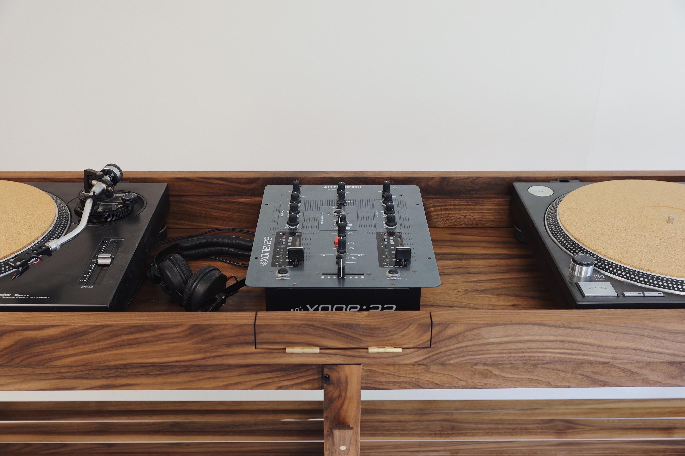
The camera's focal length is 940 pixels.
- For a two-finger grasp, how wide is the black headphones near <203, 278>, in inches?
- The real width of the black headphones near <203, 278> is roughly 5.7 inches.
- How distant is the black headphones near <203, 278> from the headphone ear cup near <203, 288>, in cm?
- The vector from the headphone ear cup near <203, 288> to the black headphones near <203, 278> has a length of 1.4 centimetres.
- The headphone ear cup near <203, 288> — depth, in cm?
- From where the picture was taken, the headphone ear cup near <203, 288> is about 130.6 centimetres away.
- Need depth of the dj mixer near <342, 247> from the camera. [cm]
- The dj mixer near <342, 247> is at a depth of 132.4 centimetres.
